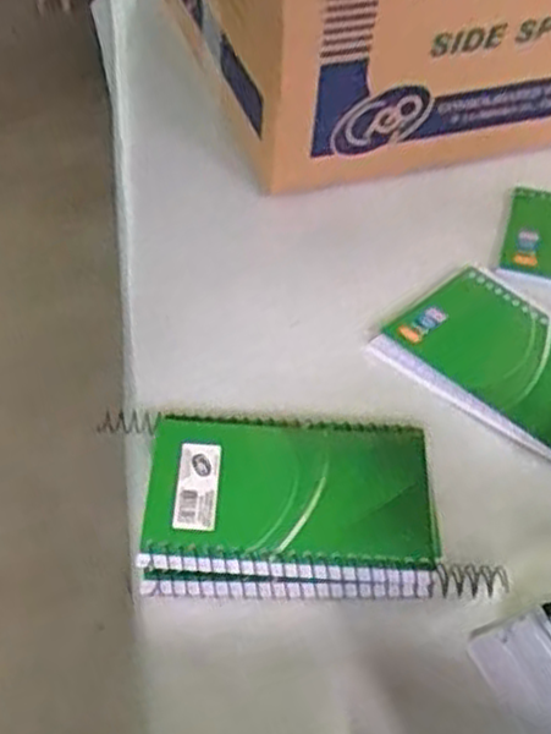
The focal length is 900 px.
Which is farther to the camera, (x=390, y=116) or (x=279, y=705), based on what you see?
(x=390, y=116)

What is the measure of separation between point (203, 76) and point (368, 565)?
0.45m

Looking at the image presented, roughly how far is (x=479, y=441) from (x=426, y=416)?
1.16 inches

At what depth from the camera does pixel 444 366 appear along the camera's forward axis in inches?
20.03

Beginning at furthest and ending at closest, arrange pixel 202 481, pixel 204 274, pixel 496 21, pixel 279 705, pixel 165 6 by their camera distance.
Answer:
pixel 165 6 → pixel 204 274 → pixel 496 21 → pixel 202 481 → pixel 279 705

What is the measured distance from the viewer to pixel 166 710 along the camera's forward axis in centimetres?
35.8

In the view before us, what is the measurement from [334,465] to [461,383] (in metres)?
0.11

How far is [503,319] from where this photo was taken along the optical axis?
0.52 metres

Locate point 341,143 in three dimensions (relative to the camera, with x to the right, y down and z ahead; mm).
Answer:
(39, -134, 585)

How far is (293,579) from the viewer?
0.39 meters

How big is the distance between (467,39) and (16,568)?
1110mm

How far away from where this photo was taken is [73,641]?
1.30m

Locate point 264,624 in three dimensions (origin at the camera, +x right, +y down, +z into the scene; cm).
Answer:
(-0.5, 11.4, 39.0)

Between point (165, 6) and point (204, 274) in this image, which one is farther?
point (165, 6)

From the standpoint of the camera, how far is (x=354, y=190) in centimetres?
60.2

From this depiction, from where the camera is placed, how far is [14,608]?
1346 millimetres

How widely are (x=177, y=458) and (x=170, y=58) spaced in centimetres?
44.5

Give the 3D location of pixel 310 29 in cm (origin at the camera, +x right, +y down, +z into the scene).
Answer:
(1.7, -18.0, 52.8)

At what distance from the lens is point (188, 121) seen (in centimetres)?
71.9

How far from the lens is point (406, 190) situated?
60.3cm

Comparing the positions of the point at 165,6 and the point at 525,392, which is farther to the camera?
the point at 165,6

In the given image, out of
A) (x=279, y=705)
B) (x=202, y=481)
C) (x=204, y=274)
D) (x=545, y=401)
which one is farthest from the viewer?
(x=204, y=274)

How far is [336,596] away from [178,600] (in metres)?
0.07
